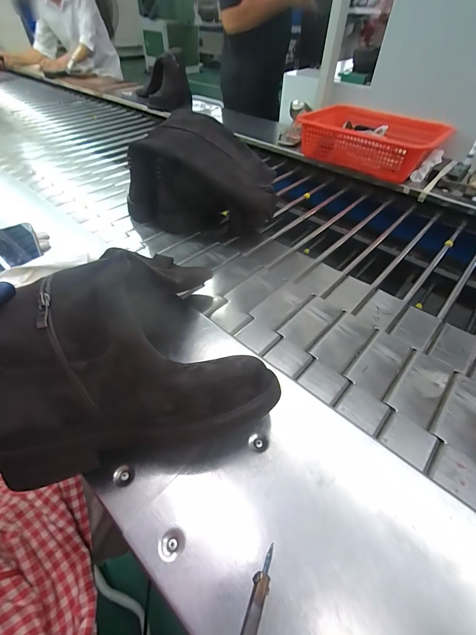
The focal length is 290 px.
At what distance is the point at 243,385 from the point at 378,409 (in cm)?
23.4

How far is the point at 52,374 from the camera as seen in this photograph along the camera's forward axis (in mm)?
252

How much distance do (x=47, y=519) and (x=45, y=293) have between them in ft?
1.139

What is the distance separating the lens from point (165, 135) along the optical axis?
25.11 inches

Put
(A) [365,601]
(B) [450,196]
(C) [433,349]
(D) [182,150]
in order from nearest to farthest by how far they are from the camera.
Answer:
(A) [365,601] < (C) [433,349] < (D) [182,150] < (B) [450,196]

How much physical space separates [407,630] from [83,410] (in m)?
0.330

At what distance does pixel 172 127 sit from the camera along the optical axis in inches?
25.44

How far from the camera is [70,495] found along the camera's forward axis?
45.0 centimetres

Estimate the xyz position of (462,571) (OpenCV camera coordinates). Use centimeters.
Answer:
(20.2, 22.9, 26.2)

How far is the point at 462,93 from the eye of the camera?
109.7 centimetres

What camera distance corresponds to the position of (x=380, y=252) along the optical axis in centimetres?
100.2

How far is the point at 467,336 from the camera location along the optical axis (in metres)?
0.504

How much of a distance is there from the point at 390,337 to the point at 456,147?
73.2cm

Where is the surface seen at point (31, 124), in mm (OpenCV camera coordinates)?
(-1052, -982, 1482)

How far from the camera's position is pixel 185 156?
0.592 meters

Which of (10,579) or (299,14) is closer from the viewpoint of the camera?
(10,579)

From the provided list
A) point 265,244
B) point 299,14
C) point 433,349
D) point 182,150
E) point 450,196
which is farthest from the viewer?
point 299,14

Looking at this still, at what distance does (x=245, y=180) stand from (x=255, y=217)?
10.8 cm

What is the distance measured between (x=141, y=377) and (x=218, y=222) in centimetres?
53.8

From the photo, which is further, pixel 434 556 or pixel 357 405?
pixel 357 405

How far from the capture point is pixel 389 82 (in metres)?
1.029

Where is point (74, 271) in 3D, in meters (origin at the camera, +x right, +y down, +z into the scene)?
(-0.154, -0.044, 0.274)

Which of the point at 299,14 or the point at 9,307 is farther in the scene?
the point at 299,14
